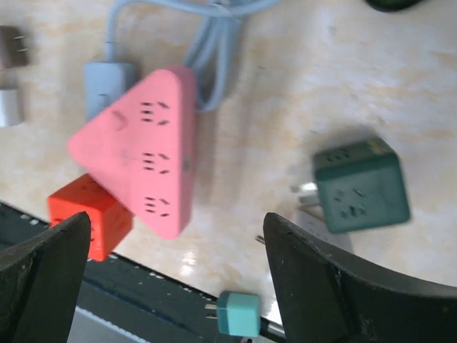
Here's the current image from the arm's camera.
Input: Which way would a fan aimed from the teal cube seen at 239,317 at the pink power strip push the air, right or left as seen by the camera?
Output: Left
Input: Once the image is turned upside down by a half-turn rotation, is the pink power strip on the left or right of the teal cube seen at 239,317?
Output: Right
